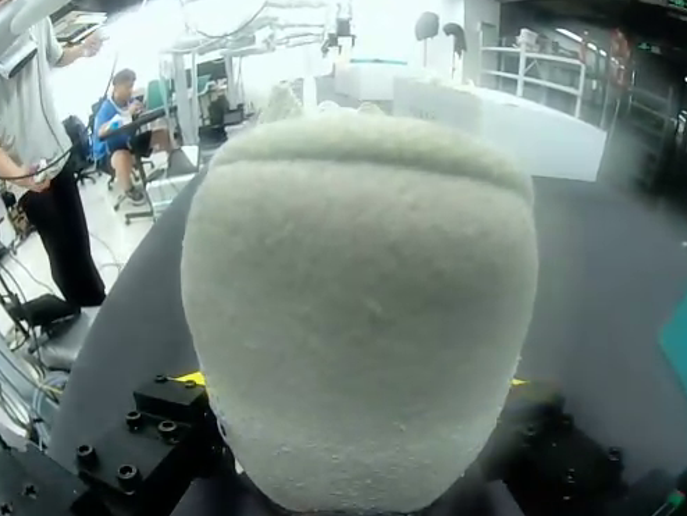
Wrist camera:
From where the picture was taken, the spot at pixel (566, 390) is about 11 cm away.
The camera sees the spot at pixel (586, 227) at a depth of 24 cm.
In this image, the spot at pixel (164, 103) is behind the spot at pixel (145, 308) by roughly 145 cm.
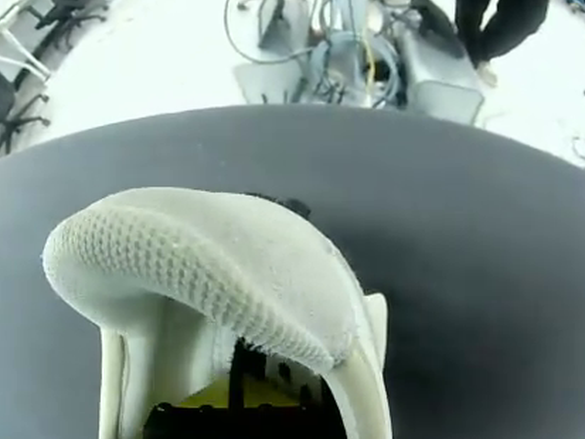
From where the picture was taken, the spot at pixel (190, 60) is about 139 cm away.
The camera sees the spot at pixel (459, 116) at a depth of 82 cm.
In this image, the spot at pixel (291, 164) is behind the spot at pixel (410, 264) by roughly 3 cm.
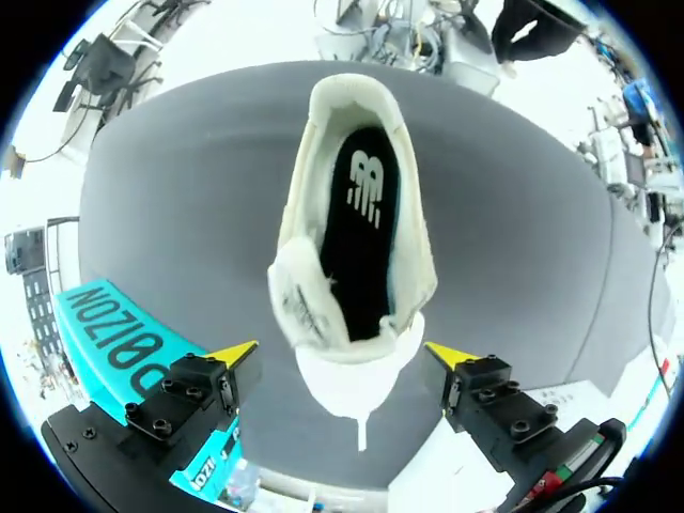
From where the picture was taken, the spot at pixel (220, 223) is about 23 cm away.
The camera sees the spot at pixel (509, 180) at a depth of 19 cm.
